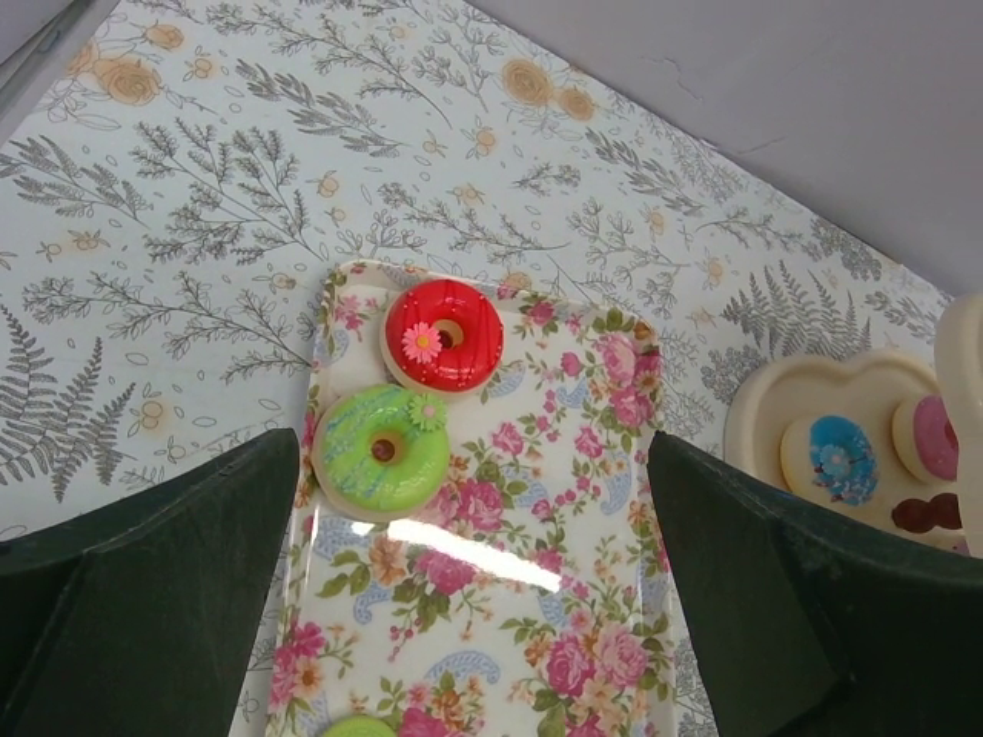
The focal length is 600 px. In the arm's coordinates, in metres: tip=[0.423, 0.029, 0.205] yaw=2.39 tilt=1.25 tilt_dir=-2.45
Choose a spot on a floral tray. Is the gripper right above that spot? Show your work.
Floral tray: at (503, 613)
Spot straight below the gripper: (355, 516)
Error right in the picture ~ 0.086 m
Error up in the picture ~ -0.045 m
Picture right, in the arm's axes = (cos(yaw), sin(yaw)) = (cos(2.39), sin(2.39)) = (-0.731, 0.683)
Picture up, in the arm's axes = (-sin(yaw), cos(yaw)) = (-0.683, -0.731)
Move = error right * picture right + error up * picture up = 0.086 * (-0.731, 0.683) + (-0.045) * (-0.683, -0.731) = (-0.032, 0.092) m
Target = tip + move = (0.423, 0.029) + (-0.032, 0.092) = (0.391, 0.121) m
Distance to move = sqrt((-0.032)**2 + 0.092**2) = 0.097 m
Lined up (within 0.02 m)? 0.097 >= 0.02, so no
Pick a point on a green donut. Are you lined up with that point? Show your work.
Green donut: at (380, 453)
Spot straight below the gripper: (355, 516)
Error right in the picture ~ 0.008 m
Error up in the picture ~ 0.029 m
Picture right, in the arm's axes = (cos(yaw), sin(yaw)) = (cos(2.39), sin(2.39)) = (-0.731, 0.683)
Picture up, in the arm's axes = (-sin(yaw), cos(yaw)) = (-0.683, -0.731)
Move = error right * picture right + error up * picture up = 0.008 * (-0.731, 0.683) + 0.029 * (-0.683, -0.731) = (-0.026, -0.016) m
Target = tip + move = (0.423, 0.029) + (-0.026, -0.016) = (0.397, 0.013) m
Distance to move = sqrt((-0.026)**2 + (-0.016)**2) = 0.031 m
Lined up (within 0.02 m)? 0.031 >= 0.02, so no
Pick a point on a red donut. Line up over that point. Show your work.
Red donut: at (446, 333)
Spot straight below the gripper: (355, 516)
Error right in the picture ~ 0.040 m
Error up in the picture ~ 0.098 m
Picture right, in the arm's axes = (cos(yaw), sin(yaw)) = (cos(2.39), sin(2.39)) = (-0.731, 0.683)
Picture up, in the arm's axes = (-sin(yaw), cos(yaw)) = (-0.683, -0.731)
Move = error right * picture right + error up * picture up = 0.040 * (-0.731, 0.683) + 0.098 * (-0.683, -0.731) = (-0.096, -0.044) m
Target = tip + move = (0.423, 0.029) + (-0.096, -0.044) = (0.327, -0.015) m
Distance to move = sqrt((-0.096)**2 + (-0.044)**2) = 0.106 m
Lined up before moving (within 0.02 m)? 0.106 >= 0.02, so no
